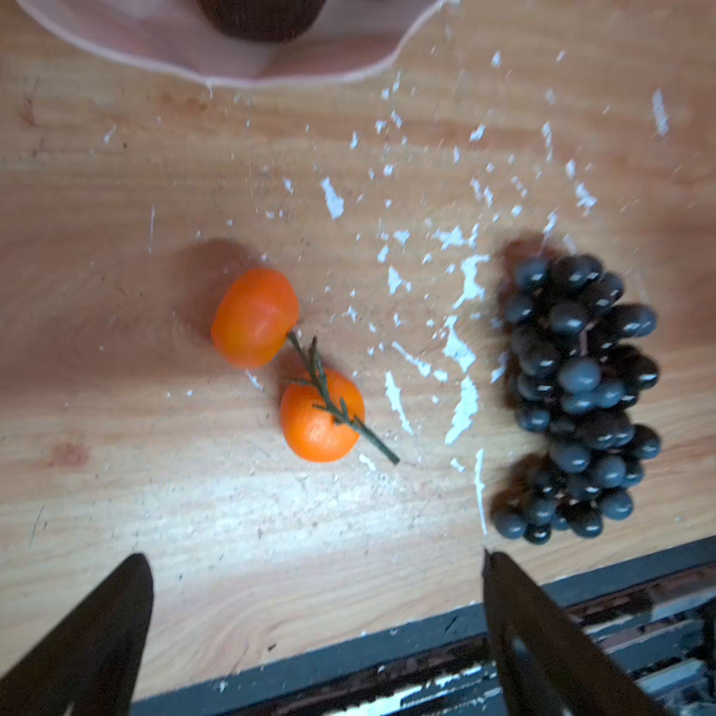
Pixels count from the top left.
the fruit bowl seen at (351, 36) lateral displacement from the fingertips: Right: 1.7 cm.
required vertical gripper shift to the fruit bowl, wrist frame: Up: 12.2 cm.
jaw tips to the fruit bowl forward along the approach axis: 14.8 cm.
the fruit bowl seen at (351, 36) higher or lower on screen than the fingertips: Higher.
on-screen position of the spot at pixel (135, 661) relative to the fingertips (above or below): Below.
